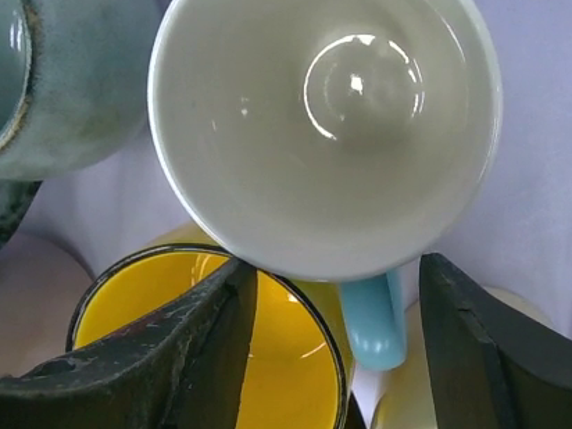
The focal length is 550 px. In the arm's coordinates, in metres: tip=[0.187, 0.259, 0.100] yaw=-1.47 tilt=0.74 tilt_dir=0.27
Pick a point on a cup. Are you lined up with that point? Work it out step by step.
Cup: at (34, 15)
Going straight down, the gripper lands at: (338, 268)
Error right in the image ≈ -0.083 m
Error up in the image ≈ 0.068 m
Image right, in the arm's axes = (cos(yaw), sin(yaw)) = (cos(-1.47), sin(-1.47)) = (0.101, -0.995)
Image up, in the arm's axes = (-sin(yaw), cos(yaw)) = (0.995, 0.101)
Move = error right × image right + error up × image up = -0.083 × (0.101, -0.995) + 0.068 × (0.995, 0.101) = (0.059, 0.089) m
Target = tip + move = (0.187, 0.259) + (0.059, 0.089) = (0.246, 0.348) m
Distance to move = √(0.059² + 0.089²) = 0.107 m
Lined up (within 0.02 m)? 0.107 ≥ 0.02, so no
